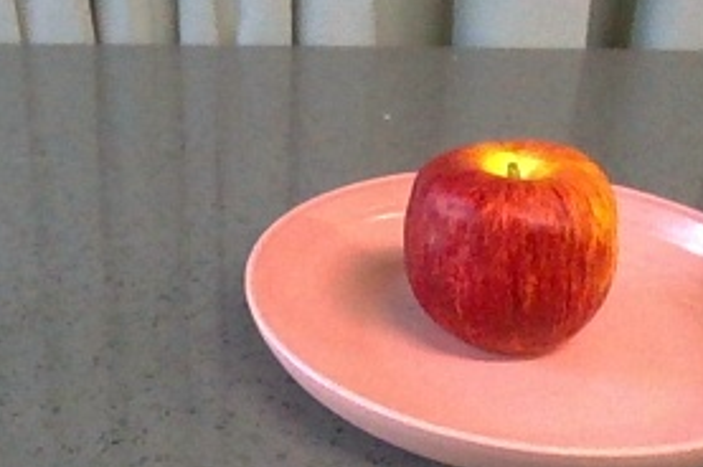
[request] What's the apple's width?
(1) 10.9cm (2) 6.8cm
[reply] 2
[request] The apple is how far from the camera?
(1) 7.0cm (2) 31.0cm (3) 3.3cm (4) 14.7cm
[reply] 2
